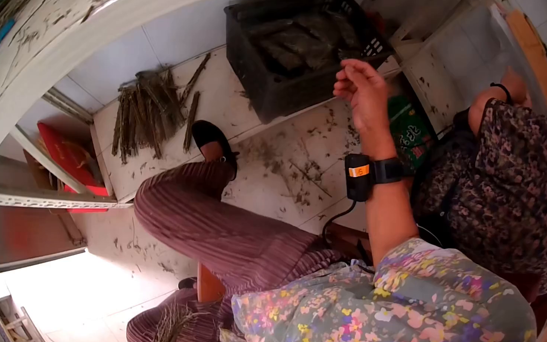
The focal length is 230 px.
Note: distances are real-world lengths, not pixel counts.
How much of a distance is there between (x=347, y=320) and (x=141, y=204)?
35.7cm

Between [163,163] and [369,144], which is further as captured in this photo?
[163,163]

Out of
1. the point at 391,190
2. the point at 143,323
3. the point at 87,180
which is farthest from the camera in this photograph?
the point at 87,180

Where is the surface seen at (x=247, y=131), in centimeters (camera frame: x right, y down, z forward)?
(-9.3, -14.3, 81.0)

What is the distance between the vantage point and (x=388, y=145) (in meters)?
0.312

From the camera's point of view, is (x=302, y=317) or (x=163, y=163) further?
(x=163, y=163)

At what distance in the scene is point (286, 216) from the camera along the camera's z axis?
0.943 m

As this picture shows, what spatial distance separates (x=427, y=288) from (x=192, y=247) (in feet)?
1.097

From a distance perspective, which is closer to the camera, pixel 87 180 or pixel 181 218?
pixel 181 218

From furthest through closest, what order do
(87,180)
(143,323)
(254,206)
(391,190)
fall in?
(254,206) > (87,180) > (143,323) > (391,190)

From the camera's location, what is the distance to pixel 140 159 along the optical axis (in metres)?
0.729

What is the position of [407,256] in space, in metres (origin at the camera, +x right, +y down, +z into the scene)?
(0.176, 0.112, 0.248)

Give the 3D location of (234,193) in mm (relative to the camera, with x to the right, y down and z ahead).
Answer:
(-161, 94, 929)

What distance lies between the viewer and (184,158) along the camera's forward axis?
30.05 inches

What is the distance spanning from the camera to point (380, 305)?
187 mm

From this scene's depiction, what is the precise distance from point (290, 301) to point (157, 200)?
26.4 cm

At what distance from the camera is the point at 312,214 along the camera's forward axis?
0.975 m

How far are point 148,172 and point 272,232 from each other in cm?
58.1

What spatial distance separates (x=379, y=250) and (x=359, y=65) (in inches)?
11.92

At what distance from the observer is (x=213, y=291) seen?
45.9 centimetres

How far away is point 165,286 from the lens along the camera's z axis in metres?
0.824

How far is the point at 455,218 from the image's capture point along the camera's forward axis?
356 millimetres

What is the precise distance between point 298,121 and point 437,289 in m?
0.944
